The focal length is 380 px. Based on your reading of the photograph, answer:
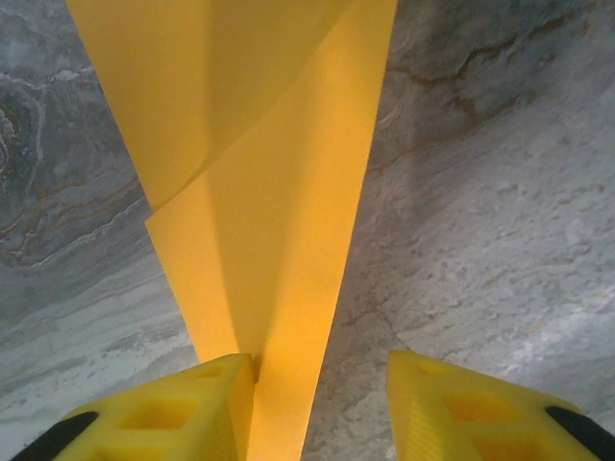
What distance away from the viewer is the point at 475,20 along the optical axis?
10.5 centimetres

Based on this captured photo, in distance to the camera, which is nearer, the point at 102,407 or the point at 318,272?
the point at 102,407

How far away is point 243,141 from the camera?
112 millimetres

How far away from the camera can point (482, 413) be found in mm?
71

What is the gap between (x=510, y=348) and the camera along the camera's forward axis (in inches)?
4.04

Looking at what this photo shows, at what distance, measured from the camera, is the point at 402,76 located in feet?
0.354

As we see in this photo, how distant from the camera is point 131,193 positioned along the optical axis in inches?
4.76

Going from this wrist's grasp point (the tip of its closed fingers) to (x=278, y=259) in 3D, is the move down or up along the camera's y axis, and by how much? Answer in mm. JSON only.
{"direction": "up", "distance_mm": 27}

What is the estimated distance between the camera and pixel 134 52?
0.385 ft

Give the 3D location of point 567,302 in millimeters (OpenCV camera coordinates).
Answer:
(69, 19, 100)

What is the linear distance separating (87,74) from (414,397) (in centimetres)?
13.7

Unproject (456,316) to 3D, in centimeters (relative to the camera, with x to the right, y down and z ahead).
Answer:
(4.0, 2.4, 10.5)

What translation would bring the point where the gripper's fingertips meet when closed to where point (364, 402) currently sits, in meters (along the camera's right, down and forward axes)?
(0.014, 0.015, 0.016)

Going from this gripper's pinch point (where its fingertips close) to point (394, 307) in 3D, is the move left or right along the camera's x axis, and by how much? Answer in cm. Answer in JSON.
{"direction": "right", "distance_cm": 2.2}

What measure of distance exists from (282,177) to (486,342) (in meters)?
0.073

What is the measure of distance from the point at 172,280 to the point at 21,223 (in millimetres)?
59

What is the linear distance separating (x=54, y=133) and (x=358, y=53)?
0.340 ft

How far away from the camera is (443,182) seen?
0.106 metres

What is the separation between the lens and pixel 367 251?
0.109 metres

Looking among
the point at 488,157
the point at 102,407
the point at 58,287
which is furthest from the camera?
the point at 58,287

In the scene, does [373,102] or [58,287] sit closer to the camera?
[373,102]

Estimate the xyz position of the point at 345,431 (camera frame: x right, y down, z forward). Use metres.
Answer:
(0.010, 0.059, 0.109)

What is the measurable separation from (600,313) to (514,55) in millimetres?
74

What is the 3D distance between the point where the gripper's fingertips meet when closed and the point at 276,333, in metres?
0.021

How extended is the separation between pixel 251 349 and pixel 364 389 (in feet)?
0.115

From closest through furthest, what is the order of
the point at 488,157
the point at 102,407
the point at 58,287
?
the point at 102,407 → the point at 488,157 → the point at 58,287

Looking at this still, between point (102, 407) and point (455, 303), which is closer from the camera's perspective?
point (102, 407)
